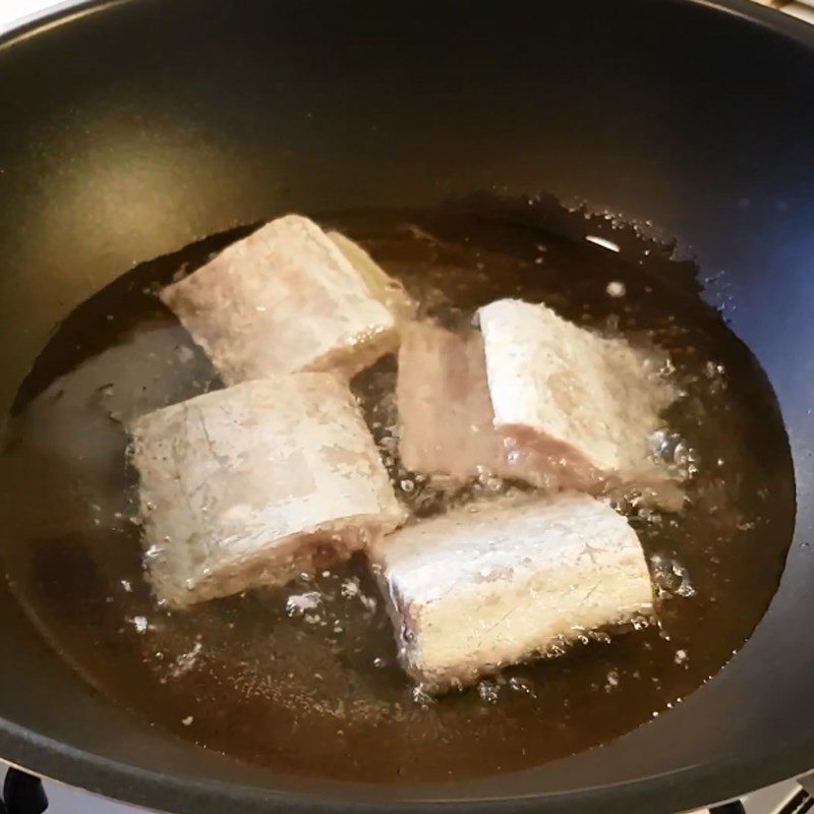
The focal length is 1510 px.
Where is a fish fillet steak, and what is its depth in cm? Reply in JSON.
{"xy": [509, 584], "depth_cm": 40.3}
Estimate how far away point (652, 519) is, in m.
0.445
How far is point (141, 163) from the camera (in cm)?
49.1
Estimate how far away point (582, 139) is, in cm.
51.2
